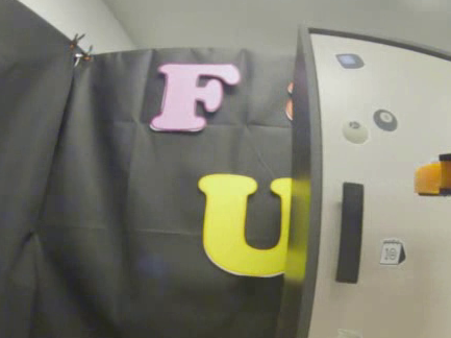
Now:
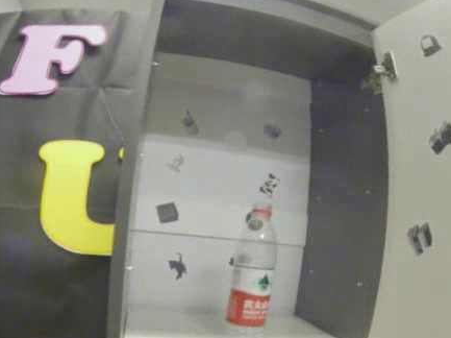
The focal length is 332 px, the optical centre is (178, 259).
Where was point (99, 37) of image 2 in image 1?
[234, 76]
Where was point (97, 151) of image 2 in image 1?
[251, 185]
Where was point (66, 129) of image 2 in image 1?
[220, 164]
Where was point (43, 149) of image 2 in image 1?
[202, 182]
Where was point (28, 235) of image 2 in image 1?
[193, 258]
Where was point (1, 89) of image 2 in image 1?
[154, 125]
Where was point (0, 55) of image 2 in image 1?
[145, 93]
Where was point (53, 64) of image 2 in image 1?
[198, 102]
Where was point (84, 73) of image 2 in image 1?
[227, 111]
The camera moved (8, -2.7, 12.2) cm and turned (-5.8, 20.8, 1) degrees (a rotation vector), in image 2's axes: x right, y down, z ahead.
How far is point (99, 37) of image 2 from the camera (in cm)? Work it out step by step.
In image 1: (234, 76)
Lens distortion: too large to triangulate
Depth ≈ 85.4 cm
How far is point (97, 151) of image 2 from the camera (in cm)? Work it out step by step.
In image 1: (251, 185)
Lens distortion: too large to triangulate
Depth ≈ 77.7 cm
